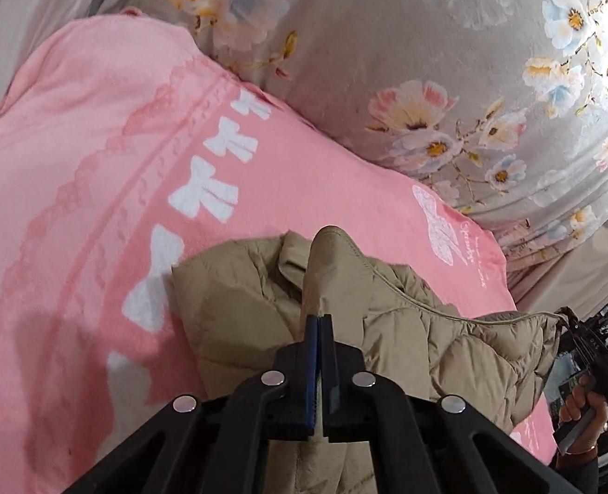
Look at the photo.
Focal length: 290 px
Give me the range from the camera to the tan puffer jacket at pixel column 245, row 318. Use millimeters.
About 239 mm

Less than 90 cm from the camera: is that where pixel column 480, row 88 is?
Yes

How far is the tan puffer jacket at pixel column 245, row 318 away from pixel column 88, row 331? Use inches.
About 5.6 in

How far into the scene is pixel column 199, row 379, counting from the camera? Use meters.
About 0.222 m

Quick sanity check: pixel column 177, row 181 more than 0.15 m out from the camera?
Yes

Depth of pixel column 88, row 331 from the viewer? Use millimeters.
About 183 mm

